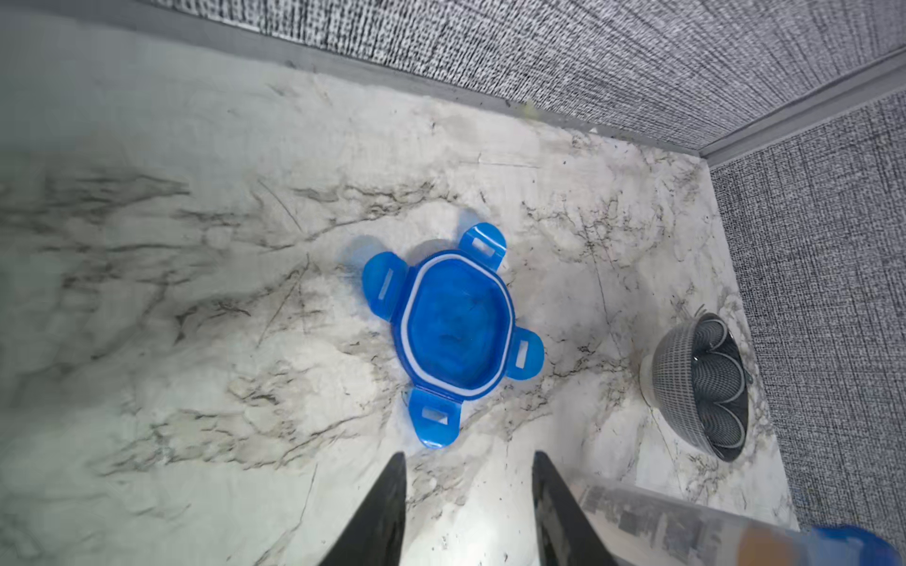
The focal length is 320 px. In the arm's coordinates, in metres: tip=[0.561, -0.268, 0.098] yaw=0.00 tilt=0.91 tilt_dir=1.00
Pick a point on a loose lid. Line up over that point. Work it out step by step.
Loose lid: at (453, 325)
Spot straight below the gripper: (372, 431)
Error right in the picture ~ 0.044 m
Error up in the picture ~ 0.052 m
Picture right, in the arm's axes = (cos(yaw), sin(yaw)) = (cos(0.00), sin(0.00)) = (1.000, 0.000)
Picture up, in the arm's axes = (-sin(yaw), cos(yaw)) = (0.000, 1.000)
Move = error right * picture right + error up * picture up = 0.044 * (1.000, 0.000) + 0.052 * (0.000, 1.000) = (0.044, 0.052) m
Goal = tip + move = (0.561, -0.268) + (0.044, 0.052) = (0.605, -0.216) m
Distance to move = sqrt(0.044**2 + 0.052**2) = 0.068 m
Lined up to begin with (within 0.02 m)? 0.068 >= 0.02, so no
